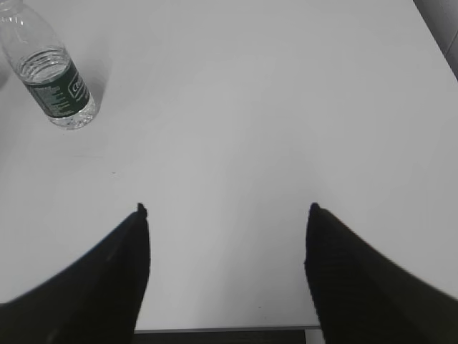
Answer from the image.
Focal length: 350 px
remaining stroke from the fingertips to the bottle: 299 mm
the bottle lateral offset from jaws: Left 186 mm
